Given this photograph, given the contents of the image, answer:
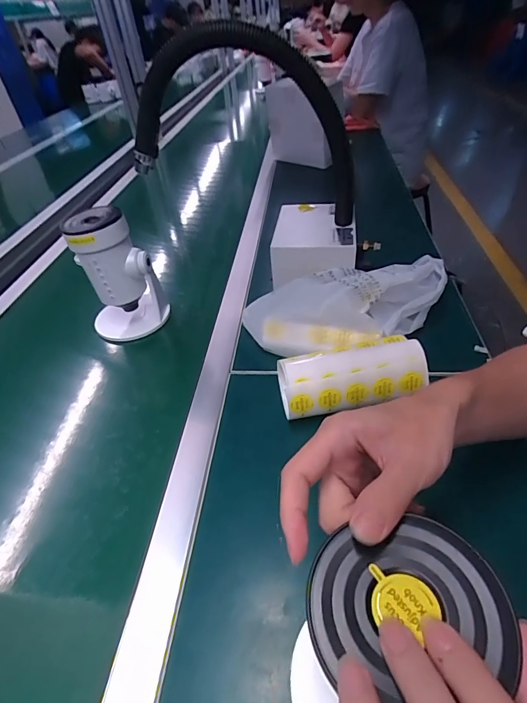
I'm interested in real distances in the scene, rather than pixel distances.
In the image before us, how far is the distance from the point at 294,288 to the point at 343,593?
43.0cm

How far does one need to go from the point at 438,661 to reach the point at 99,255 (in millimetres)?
540

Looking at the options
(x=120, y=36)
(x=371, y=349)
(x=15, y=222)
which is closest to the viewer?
(x=371, y=349)

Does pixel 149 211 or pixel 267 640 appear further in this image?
pixel 149 211

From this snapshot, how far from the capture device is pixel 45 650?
0.31m

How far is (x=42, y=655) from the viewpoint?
31.0cm

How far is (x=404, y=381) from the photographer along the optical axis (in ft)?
1.45

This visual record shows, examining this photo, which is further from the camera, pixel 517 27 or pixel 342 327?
pixel 517 27

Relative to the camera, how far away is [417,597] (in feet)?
0.57

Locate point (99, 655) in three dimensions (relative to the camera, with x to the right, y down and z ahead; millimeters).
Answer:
(-130, 241, 311)

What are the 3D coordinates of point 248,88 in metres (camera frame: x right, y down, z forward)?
(-0.074, -1.315, 1.959)

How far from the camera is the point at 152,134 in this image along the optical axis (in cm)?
54.3

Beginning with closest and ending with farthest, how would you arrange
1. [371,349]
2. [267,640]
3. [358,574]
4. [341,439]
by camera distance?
[358,574] → [341,439] → [267,640] → [371,349]

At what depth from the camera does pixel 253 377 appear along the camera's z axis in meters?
0.54

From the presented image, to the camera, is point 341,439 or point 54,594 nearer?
point 341,439

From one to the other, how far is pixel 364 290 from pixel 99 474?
38.9cm

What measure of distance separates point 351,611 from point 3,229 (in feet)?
5.71

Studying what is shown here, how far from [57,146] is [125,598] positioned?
260.3 centimetres

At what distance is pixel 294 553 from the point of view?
7.93 inches

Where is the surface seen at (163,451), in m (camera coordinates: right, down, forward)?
(-0.117, 0.117, 0.459)

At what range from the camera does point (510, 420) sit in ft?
1.04

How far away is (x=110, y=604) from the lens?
1.107 feet

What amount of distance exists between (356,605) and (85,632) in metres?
0.26
